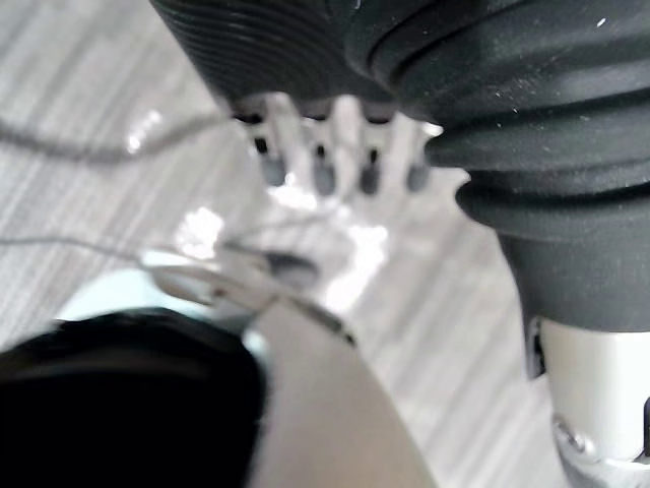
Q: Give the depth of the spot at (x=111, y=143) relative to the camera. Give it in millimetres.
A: 507 millimetres.
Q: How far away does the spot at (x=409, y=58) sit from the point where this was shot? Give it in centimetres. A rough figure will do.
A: 6 centimetres.
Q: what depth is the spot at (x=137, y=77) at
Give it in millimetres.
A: 501 millimetres.
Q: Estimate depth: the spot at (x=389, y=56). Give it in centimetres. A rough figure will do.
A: 7 centimetres.
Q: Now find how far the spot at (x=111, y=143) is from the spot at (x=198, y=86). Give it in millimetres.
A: 171 millimetres.
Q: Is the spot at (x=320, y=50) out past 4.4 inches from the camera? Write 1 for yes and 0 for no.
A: 0
